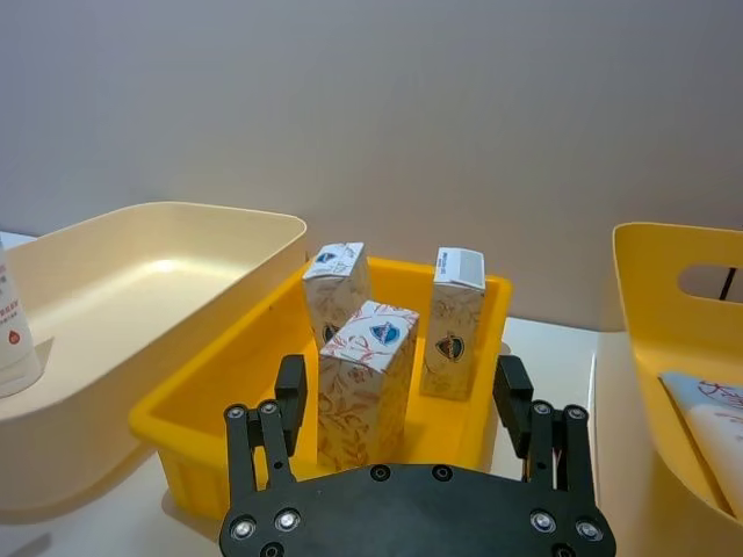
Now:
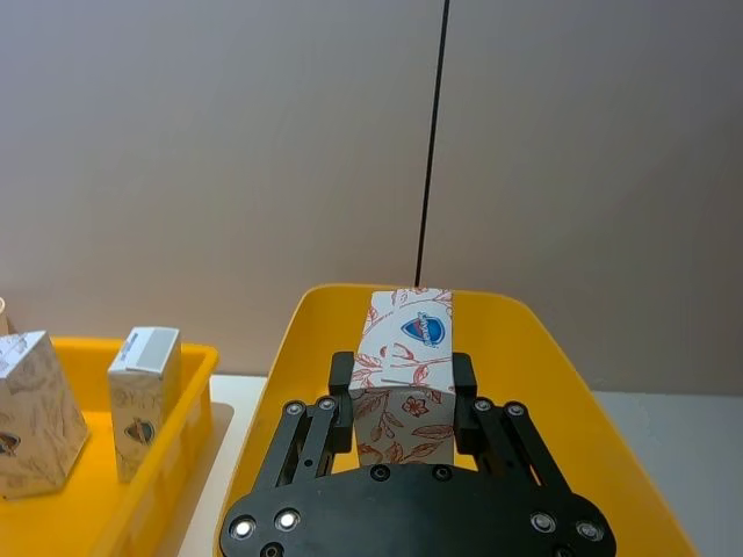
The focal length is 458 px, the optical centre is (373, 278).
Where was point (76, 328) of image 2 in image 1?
hidden
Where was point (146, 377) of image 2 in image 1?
[469, 292]
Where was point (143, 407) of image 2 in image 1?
[459, 323]
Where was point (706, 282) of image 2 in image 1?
out of view
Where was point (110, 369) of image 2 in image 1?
[435, 280]
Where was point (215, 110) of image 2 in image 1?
[531, 24]
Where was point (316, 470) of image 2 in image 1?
on the gripper
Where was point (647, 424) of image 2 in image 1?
out of view
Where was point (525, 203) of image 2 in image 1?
out of view
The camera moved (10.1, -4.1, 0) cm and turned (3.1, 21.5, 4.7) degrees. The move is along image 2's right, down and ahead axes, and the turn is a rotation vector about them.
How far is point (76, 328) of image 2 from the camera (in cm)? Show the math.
Match in image 1: hidden, so can't triangulate
Estimated depth ≈ 46.5 cm
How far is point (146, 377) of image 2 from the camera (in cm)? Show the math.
Match in image 1: (469, 292)
Lens distortion: small
Corrected for the turn = (469, 292) rotated by (-3.1, -21.5, -4.7) degrees = (297, 316)
Shift in x = 297 - 146 = 151 px
Pixels from centre = 297 - 373 = -76 px
Depth = (focal length * move right - pixels from centre * move ahead) / shift = (458 * 10.1 - (-76) * 0) / 151 = (4625.8 - 0) / 151 = 4625.8 / 151 = 30.6 cm
